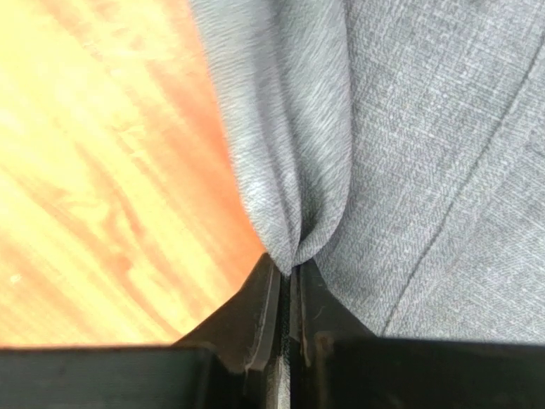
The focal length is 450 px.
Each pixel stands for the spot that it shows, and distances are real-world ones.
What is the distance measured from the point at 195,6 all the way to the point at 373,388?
115mm

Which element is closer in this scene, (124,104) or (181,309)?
(124,104)

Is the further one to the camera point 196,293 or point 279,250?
point 196,293

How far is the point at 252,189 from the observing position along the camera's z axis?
123mm

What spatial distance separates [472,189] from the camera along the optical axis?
138mm

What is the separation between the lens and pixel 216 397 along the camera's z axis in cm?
4.4

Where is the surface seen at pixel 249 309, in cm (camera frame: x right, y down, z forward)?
(-0.5, 2.2, 9.6)

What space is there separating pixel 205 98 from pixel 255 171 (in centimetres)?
3.3

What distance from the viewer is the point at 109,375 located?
33 mm

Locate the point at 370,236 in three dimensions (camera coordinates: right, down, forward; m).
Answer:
(0.031, 0.010, 0.144)

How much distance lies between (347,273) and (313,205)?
0.033m

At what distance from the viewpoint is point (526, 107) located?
130 mm

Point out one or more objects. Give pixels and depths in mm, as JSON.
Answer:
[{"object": "napkin", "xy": [295, 150], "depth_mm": 124}]

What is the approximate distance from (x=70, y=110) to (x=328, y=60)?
0.267ft

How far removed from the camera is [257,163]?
12.2 cm

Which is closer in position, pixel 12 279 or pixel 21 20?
pixel 21 20

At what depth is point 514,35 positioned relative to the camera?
124mm

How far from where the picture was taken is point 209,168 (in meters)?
0.146
